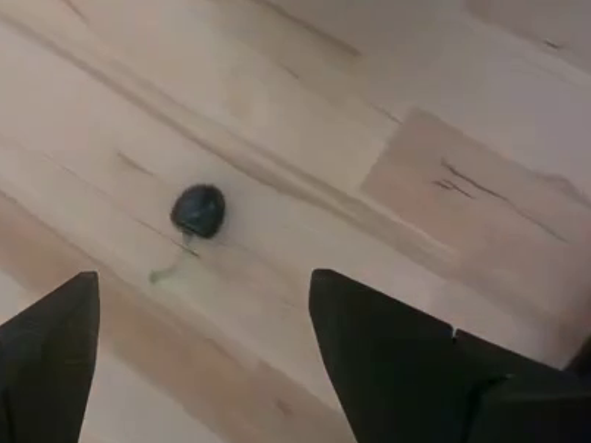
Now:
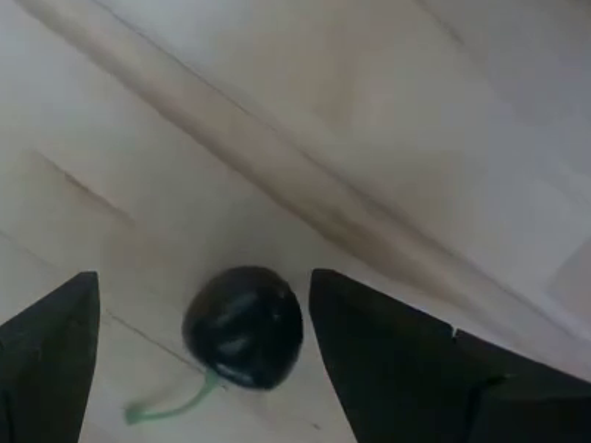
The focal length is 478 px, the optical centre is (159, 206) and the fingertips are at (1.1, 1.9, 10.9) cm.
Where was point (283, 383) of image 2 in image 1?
[218, 233]
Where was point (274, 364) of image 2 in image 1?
[212, 224]
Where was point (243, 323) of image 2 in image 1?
[196, 207]
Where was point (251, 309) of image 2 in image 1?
[200, 201]
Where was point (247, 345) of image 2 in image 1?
[198, 215]
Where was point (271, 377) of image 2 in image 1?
[211, 229]
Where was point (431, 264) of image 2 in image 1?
[301, 183]
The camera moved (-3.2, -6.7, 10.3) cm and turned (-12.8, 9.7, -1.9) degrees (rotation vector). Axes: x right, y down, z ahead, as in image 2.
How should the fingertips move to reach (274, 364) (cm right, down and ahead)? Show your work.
In image 1: (212, 224)
Lens distortion: small
Corrected for the turn = (212, 224) rotated by (12.8, -9.7, 1.9) degrees = (132, 117)
Disparity in y = 117 - 364 = -247 px
Pixels from centre = 117 - 206 = -89 px
Depth = (focal length × move down - pixels from centre × move ahead) / disparity = (478 × (-6.7) - (-89) × 10.3) / (-247) = (-3202.6 - (-916.7)) / (-247) = -2285.9 / (-247) = 9.3 cm
Right of the camera = (x - centre x) × depth / focal length = (274 - 159) × 9.3 / 478 = 2.2 cm
Down from the camera = (y - centre y) × depth / focal length = (364 - 206) × 9.3 / 478 = 3.1 cm
Offset = (right, down, depth) - fingertips = (2.2, 3.1, 9.3) - (1.1, 1.9, 10.9) = (1.1, 1.2, -1.6) cm
Between the fingers? yes
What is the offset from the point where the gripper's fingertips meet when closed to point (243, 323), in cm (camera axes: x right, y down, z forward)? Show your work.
In image 1: (196, 207)
Lens distortion: small
Corrected for the turn = (196, 207) rotated by (12.8, -9.7, 1.9) degrees = (116, 98)
Disparity in y = 98 - 323 = -225 px
Pixels from centre = 98 - 206 = -108 px
Depth = (focal length × move down - pixels from centre × move ahead) / disparity = (478 × (-6.7) - (-108) × 10.3) / (-225) = (-3202.6 - (-1112.4)) / (-225) = -2090.2 / (-225) = 9.3 cm
Right of the camera = (x - centre x) × depth / focal length = (243 - 159) × 9.3 / 478 = 1.6 cm
Down from the camera = (y - centre y) × depth / focal length = (323 - 206) × 9.3 / 478 = 2.3 cm
Offset = (right, down, depth) - fingertips = (1.6, 2.3, 9.3) - (1.1, 1.9, 10.9) = (0.5, 0.4, -1.6) cm
Between the fingers? yes
